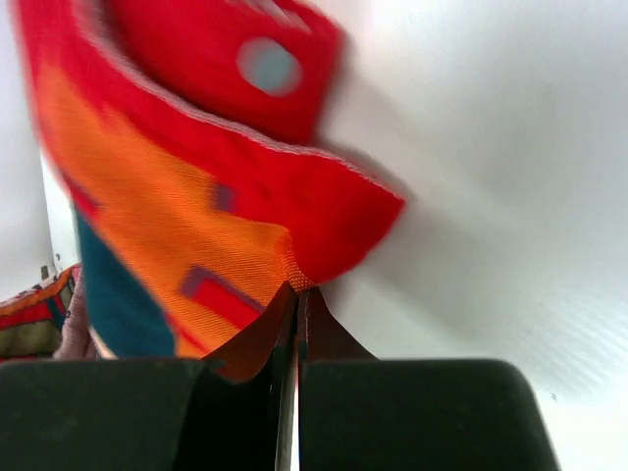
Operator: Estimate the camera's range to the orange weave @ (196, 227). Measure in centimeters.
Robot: 15.8 cm
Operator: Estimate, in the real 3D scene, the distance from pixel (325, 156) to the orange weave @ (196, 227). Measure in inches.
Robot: 2.5 in
